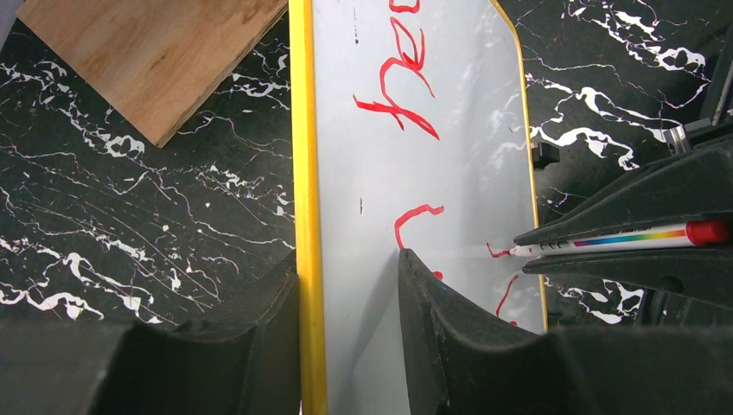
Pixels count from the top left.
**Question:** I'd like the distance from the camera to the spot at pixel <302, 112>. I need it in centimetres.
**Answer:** 11.6

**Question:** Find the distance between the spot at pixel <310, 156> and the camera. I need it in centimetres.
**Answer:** 11.5

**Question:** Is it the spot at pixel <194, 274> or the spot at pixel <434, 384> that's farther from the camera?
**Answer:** spot at pixel <194, 274>

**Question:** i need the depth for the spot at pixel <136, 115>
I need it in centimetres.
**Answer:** 37.2

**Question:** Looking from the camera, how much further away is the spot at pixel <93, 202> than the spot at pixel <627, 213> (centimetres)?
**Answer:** 22.2

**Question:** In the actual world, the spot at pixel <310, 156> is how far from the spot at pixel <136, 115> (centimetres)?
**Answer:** 34.1

